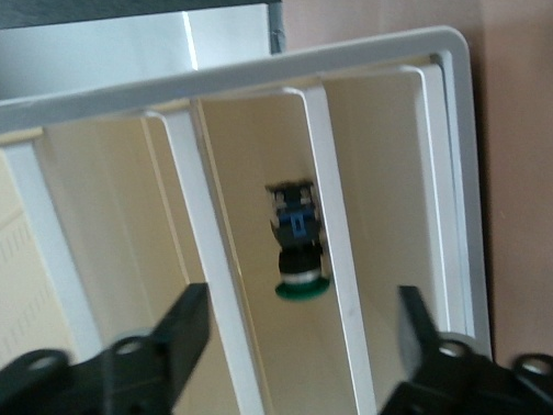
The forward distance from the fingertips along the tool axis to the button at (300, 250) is 110 millimetres.
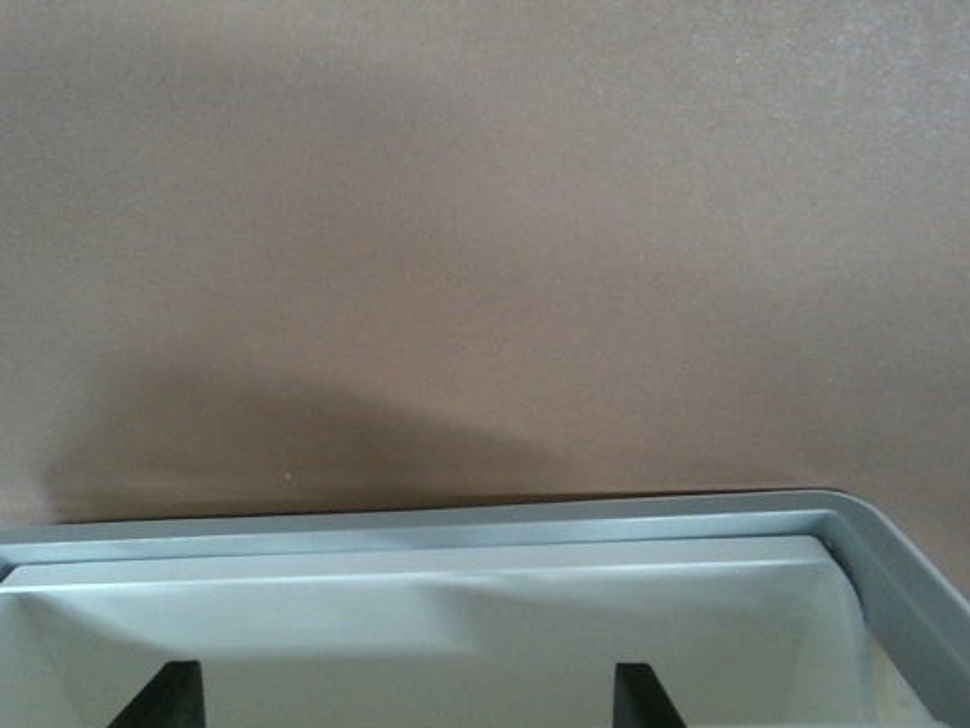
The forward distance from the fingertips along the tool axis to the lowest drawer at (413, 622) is 45 millimetres.
